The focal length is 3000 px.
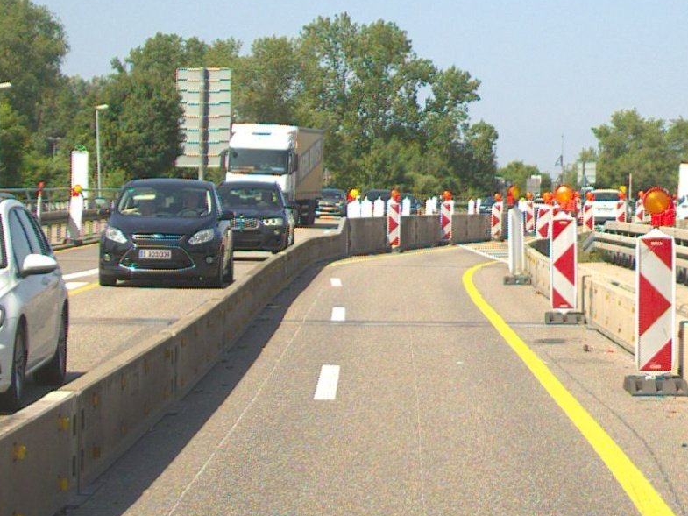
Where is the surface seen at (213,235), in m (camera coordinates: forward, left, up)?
(44.34, 1.92, 0.33)

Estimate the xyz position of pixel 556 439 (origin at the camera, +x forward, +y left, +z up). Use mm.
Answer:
(18089, -1277, -1088)

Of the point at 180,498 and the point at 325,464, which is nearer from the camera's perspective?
the point at 180,498

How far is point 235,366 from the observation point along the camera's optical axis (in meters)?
24.4

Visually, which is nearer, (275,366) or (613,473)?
(613,473)

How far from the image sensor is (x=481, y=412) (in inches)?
790

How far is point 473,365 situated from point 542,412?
512 centimetres

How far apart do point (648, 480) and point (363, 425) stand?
3.78 meters

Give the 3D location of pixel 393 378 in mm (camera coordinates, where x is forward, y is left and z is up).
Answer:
(23482, -388, -941)

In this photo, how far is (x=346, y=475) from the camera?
15833 mm

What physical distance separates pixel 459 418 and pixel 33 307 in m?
3.11

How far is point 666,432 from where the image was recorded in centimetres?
1864

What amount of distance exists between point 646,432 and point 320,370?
6319 mm

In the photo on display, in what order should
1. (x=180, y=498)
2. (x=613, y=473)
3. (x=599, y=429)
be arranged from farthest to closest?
(x=599, y=429), (x=613, y=473), (x=180, y=498)

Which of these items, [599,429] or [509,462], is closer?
[509,462]

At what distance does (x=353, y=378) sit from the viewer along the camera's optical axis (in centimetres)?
2348

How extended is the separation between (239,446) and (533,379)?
6315mm

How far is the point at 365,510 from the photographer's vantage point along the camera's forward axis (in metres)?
14.2

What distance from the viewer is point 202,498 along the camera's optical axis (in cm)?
1467

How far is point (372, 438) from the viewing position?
18160mm

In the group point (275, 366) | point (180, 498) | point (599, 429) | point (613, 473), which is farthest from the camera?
point (275, 366)

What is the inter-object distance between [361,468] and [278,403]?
4519 millimetres

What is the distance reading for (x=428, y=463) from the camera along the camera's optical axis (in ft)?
54.1
